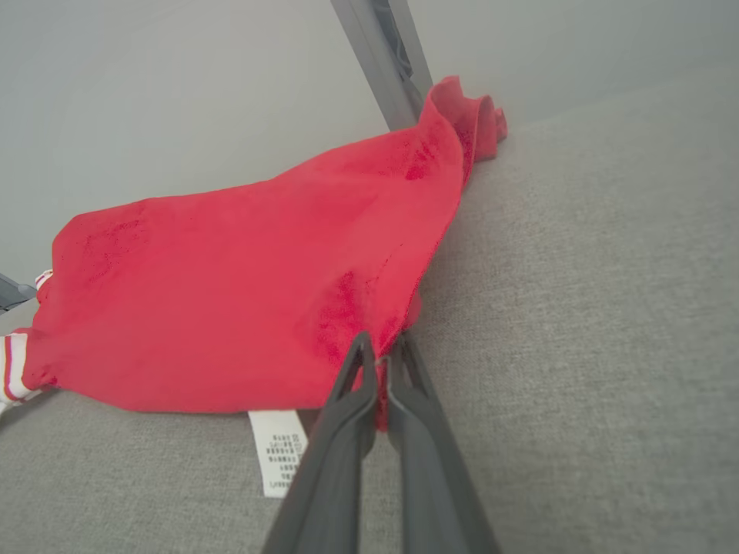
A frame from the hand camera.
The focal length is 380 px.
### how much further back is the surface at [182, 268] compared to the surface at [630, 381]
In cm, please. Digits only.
12.1

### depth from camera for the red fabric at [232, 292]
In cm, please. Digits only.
20.1

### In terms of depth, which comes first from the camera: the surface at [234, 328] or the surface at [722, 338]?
surface at [722, 338]

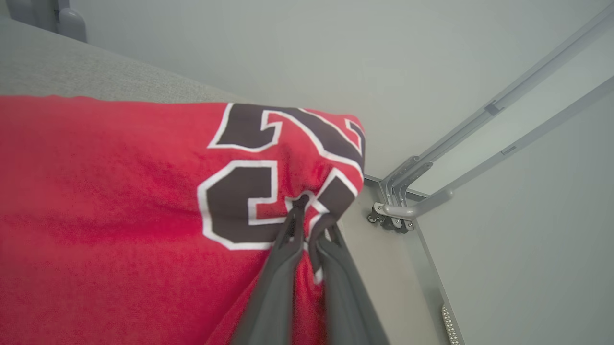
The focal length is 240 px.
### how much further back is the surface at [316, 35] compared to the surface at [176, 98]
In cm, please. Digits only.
23.9

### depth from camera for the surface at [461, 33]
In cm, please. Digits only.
48.1

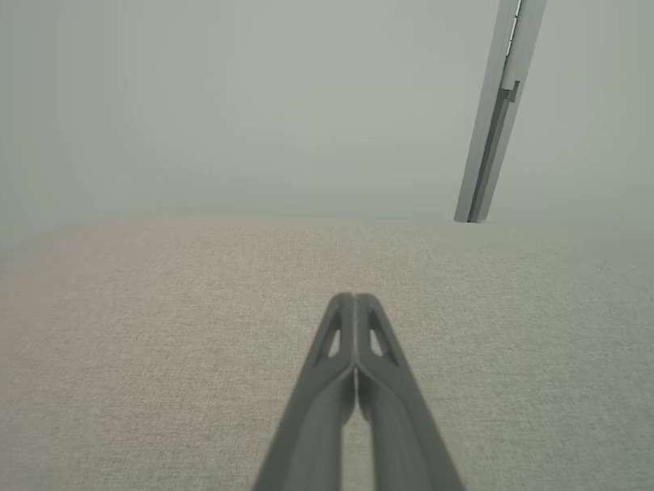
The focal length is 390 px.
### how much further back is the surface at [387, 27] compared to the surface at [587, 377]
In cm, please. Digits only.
39.1

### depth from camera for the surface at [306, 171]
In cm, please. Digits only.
74.4

